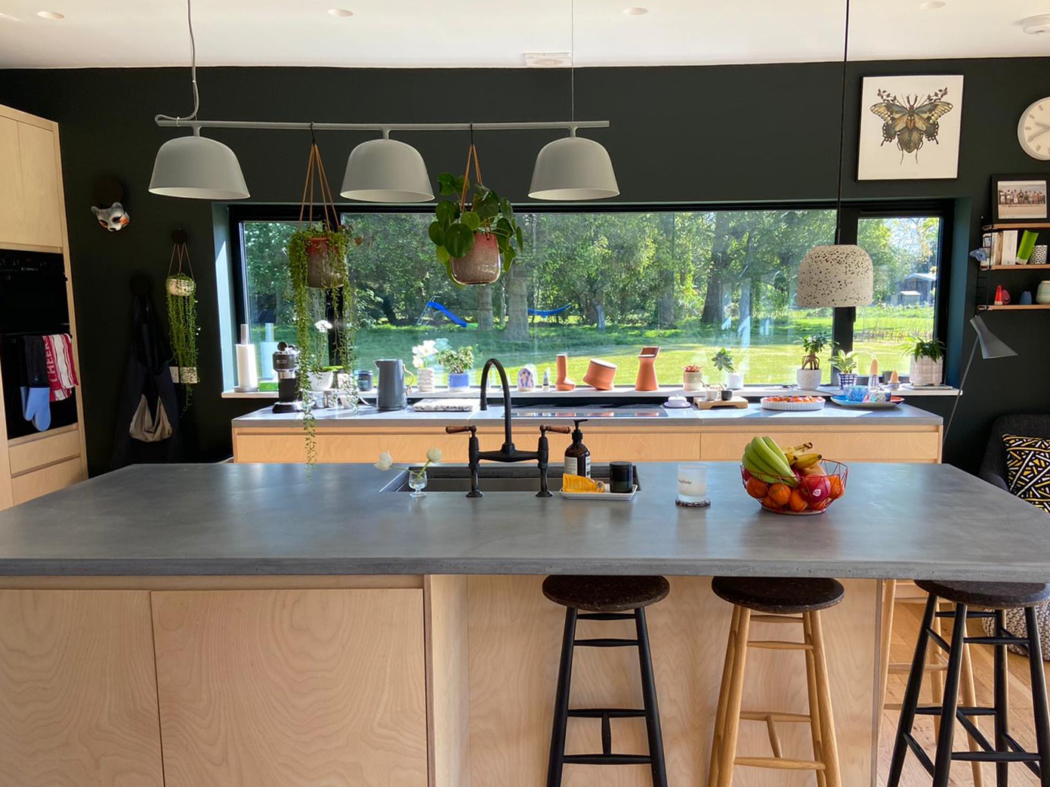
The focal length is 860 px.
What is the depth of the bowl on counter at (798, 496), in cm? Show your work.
Edges: (743, 486), (848, 474)
Physical size ≈ 28.1 cm
Size in the image = √((848 − 743)² + (486 − 474)²) = 106 px
Depth = focal length × physical size ÷ size in the image = 860 × 28.1 ÷ 106 = 228.0 cm
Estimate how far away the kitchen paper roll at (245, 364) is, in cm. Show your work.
Edges: (246, 342), (247, 392)
Physical size ≈ 27.9 cm
Size in the image = √((247 − 246)² + (392 − 342)²) = 50 px
Depth = focal length × physical size ÷ size in the image = 860 × 27.9 ÷ 50 = 479.9 cm
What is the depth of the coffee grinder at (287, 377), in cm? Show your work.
Edges: (285, 342), (287, 412)
Physical size ≈ 37.5 cm
Size in the image = √((287 − 285)² + (412 − 342)²) = 70 px
Depth = focal length × physical size ÷ size in the image = 860 × 37.5 ÷ 70 = 460.7 cm
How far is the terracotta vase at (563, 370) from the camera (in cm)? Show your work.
Edges: (564, 353), (564, 391)
Physical size ≈ 22.1 cm
Size in the image = 391 − 353 = 38 px
Depth = focal length × physical size ÷ size in the image = 860 × 22.1 ÷ 38 = 500.2 cm
